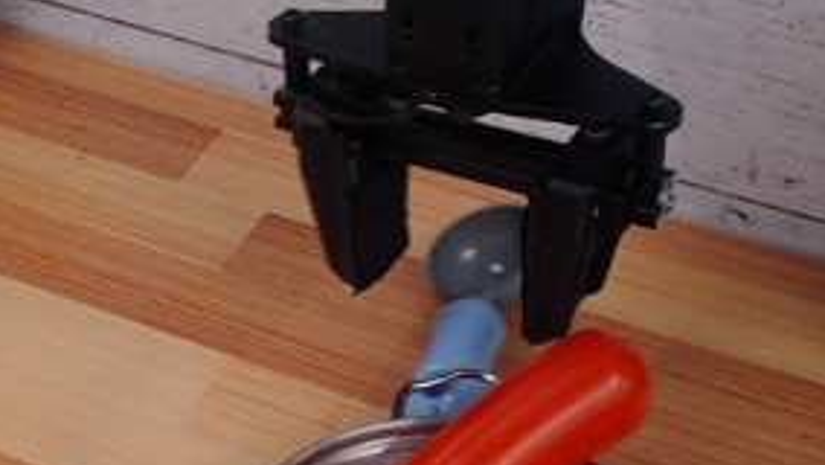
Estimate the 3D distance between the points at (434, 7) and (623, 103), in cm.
4.6
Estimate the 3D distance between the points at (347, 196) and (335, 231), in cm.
1.3
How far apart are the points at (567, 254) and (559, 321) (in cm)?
2.1
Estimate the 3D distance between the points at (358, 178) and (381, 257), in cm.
3.1
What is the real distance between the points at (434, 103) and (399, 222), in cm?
6.5
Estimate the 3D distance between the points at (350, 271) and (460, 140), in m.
0.051
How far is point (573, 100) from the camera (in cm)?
38.9
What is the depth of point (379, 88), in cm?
43.4
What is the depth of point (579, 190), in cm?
39.0
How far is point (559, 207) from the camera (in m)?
0.395
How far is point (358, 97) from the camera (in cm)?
42.8
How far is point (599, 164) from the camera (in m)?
0.393
